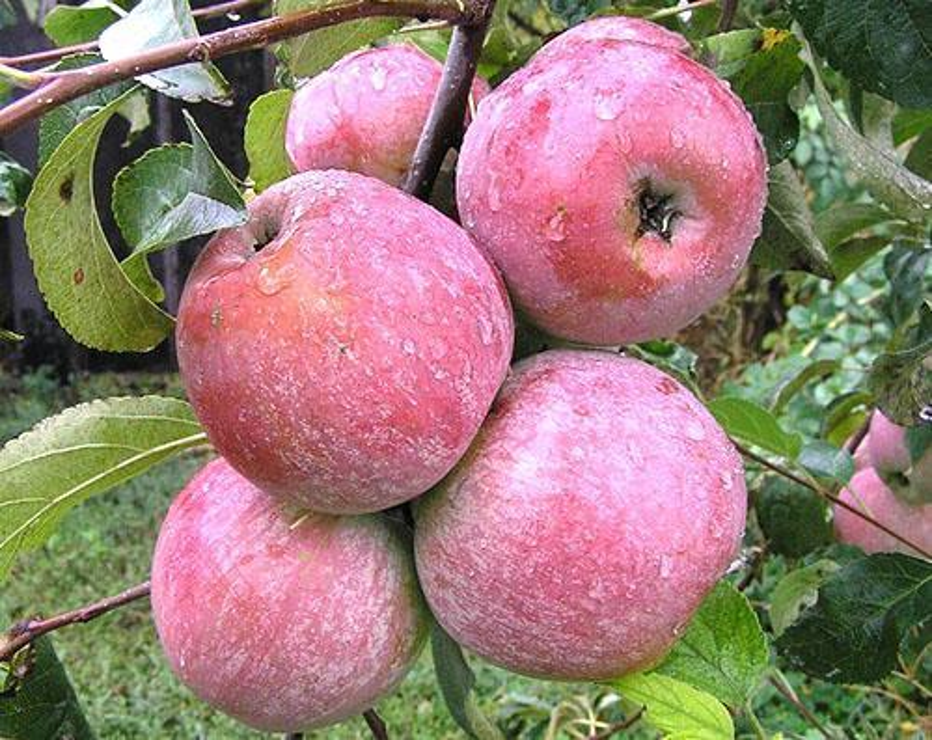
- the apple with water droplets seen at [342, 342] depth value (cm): 38.1
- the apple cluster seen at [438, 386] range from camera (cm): 38.9
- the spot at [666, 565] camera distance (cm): 39.8
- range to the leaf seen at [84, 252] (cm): 41.4
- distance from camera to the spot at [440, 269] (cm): 39.3
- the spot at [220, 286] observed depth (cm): 38.8
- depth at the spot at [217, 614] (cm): 42.0
